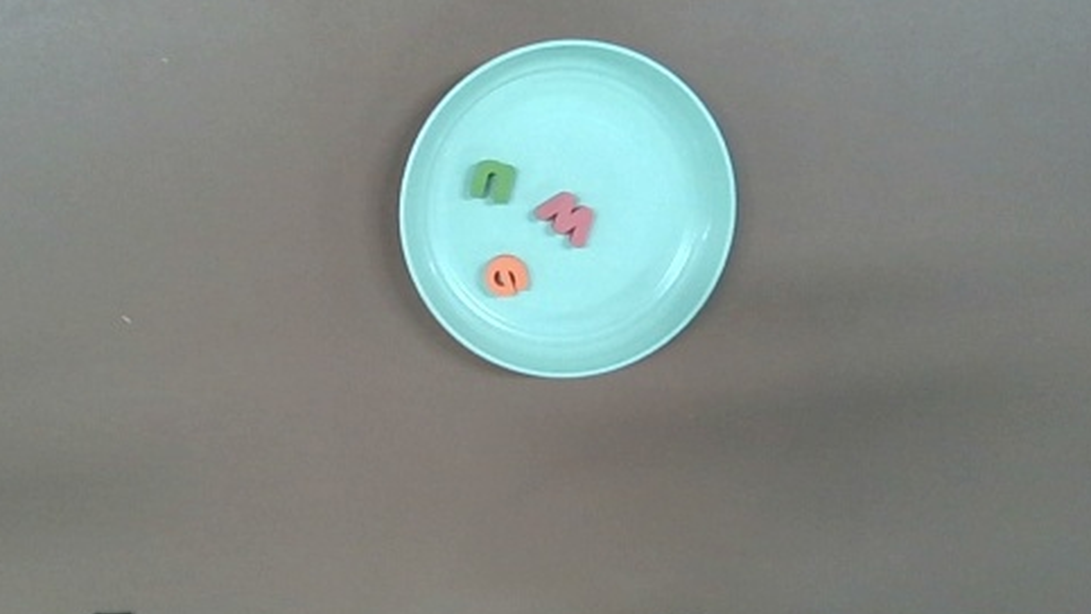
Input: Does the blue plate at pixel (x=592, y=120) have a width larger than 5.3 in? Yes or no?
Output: Yes
